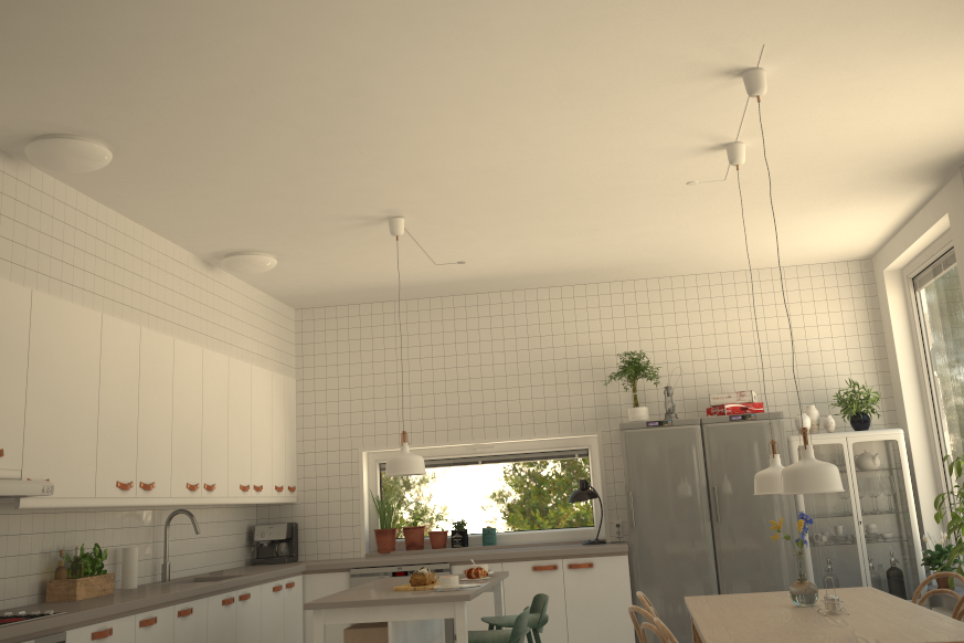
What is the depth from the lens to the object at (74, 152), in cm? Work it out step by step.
Edges: (24, 151), (112, 157)
Physical size across the view ≈ 38.6 cm
Apparent size = √((112 − 24)² + (157 − 151)²) = 88 px
Focal length ≈ 980 px
Distance = focal length × physical size ÷ apparent size = 980 × 38.6 ÷ 88 = 429.9 cm
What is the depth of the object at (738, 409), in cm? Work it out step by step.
Edges: (706, 410), (764, 408)
Physical size across the view ≈ 42.0 cm
Apparent size = √((764 − 706)² + (410 − 408)²) = 58 px
Distance = focal length × physical size ÷ apparent size = 980 × 42.0 ÷ 58 = 709.7 cm
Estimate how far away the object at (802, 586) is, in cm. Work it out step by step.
Edges: (799, 512), (808, 606)
Physical size across the view ≈ 40.5 cm
Apparent size = √((808 − 799)² + (606 − 512)²) = 94 px
Distance = focal length × physical size ÷ apparent size = 980 × 40.5 ÷ 94 = 422.2 cm
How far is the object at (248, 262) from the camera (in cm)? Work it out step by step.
Edges: (219, 263), (277, 263)
Physical size across the view ≈ 37.4 cm
Apparent size = 277 − 219 = 58 px
Distance = focal length × physical size ÷ apparent size = 980 × 37.4 ÷ 58 = 631.9 cm
